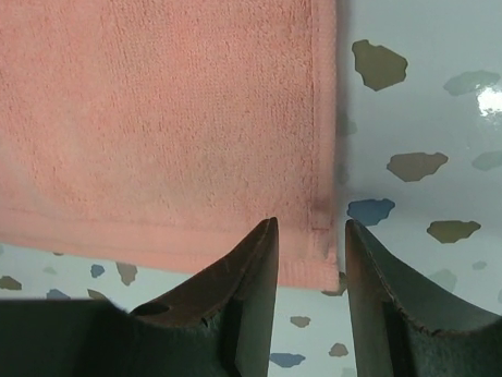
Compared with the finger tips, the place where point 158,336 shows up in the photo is lower.
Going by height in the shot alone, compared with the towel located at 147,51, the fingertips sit lower.
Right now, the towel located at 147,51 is 9.0cm from the gripper tips.
